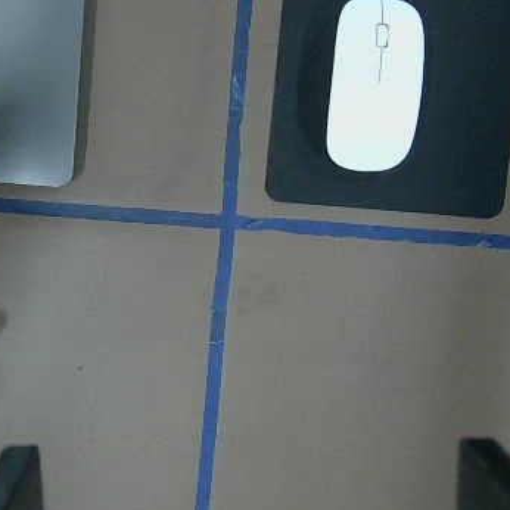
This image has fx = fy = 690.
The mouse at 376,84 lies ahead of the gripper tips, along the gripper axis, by 11.5 inches.
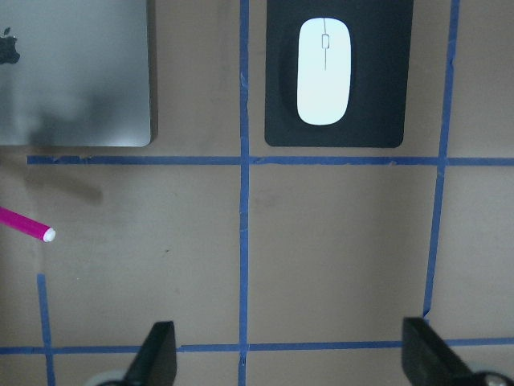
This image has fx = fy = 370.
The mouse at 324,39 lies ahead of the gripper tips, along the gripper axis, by 10.4 inches.
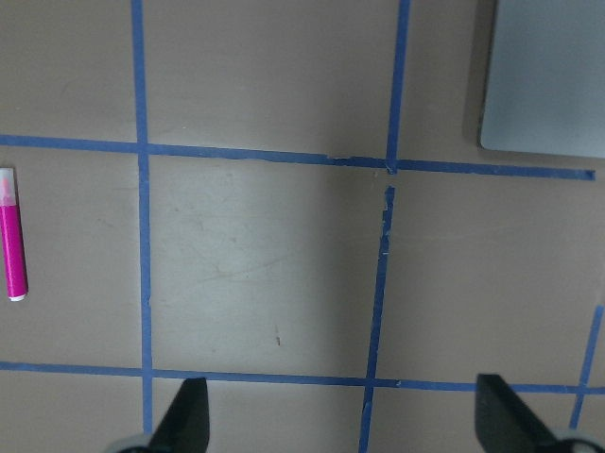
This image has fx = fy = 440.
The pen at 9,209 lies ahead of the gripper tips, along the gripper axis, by 10.6 inches.
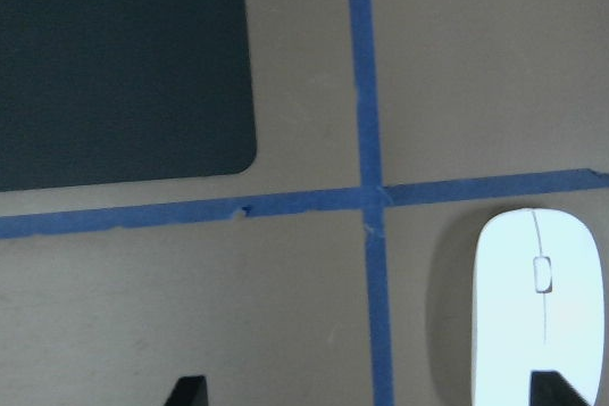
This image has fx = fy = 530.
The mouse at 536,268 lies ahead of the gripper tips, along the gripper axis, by 2.9 inches.
